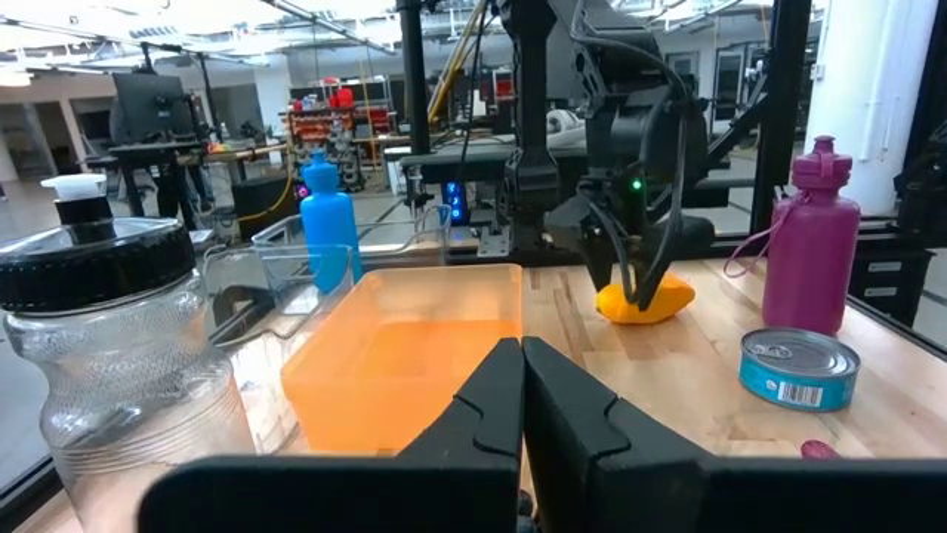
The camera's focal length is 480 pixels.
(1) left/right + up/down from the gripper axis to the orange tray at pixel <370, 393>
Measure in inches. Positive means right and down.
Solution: (-3.5, 5.7)
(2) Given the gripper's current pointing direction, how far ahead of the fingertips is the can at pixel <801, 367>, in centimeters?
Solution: 23.6
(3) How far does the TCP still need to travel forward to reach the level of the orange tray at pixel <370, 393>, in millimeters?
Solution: 198
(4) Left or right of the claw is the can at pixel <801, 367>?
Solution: right
